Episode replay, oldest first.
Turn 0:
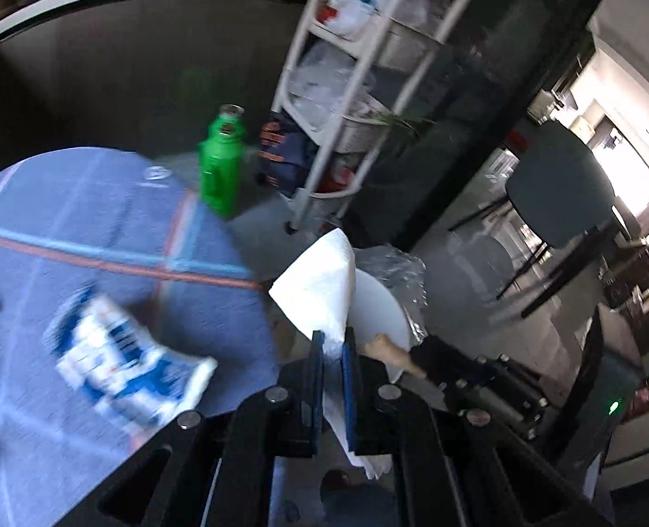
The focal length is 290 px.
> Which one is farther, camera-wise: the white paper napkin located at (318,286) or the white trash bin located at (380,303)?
white trash bin
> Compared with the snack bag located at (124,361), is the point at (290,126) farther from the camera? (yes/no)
Yes
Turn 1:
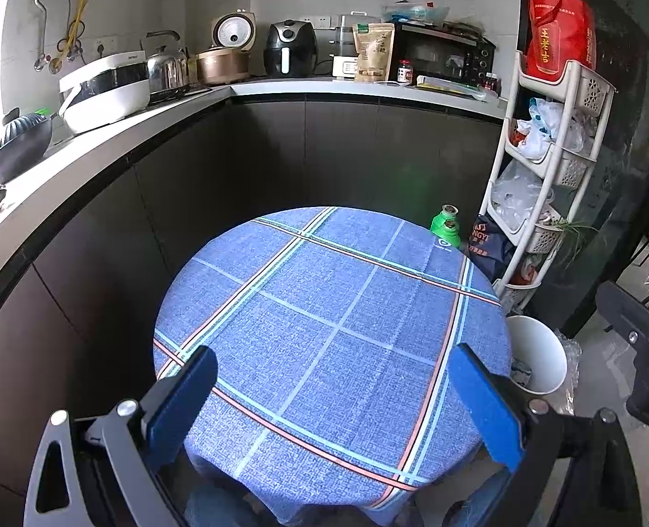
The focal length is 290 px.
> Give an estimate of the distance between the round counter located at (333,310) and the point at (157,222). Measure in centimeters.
53.3
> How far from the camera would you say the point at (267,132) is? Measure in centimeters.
113.0
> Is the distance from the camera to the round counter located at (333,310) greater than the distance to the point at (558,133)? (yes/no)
No
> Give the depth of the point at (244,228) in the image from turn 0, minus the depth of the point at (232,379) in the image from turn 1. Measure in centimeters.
65.8
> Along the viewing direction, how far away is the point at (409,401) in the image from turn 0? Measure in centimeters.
7.3
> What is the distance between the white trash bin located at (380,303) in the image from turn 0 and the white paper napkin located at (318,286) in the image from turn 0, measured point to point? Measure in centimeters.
30.4
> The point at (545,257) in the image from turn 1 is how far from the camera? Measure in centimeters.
92.6
